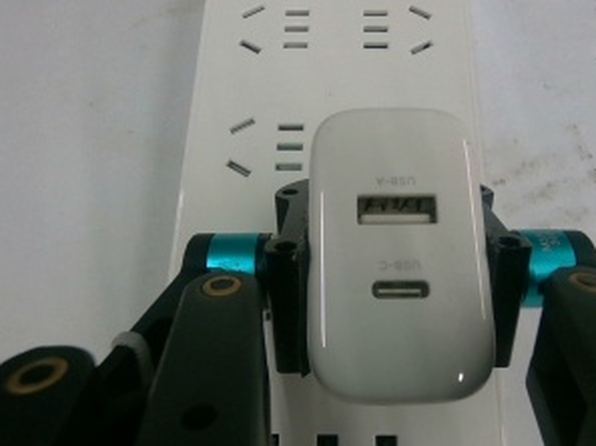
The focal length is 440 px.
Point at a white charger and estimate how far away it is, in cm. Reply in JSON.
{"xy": [400, 306], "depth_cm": 7.8}
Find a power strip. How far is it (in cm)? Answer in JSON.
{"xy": [306, 59], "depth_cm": 13.5}
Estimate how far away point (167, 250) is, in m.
0.15
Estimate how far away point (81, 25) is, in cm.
17.6
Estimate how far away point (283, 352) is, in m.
0.09
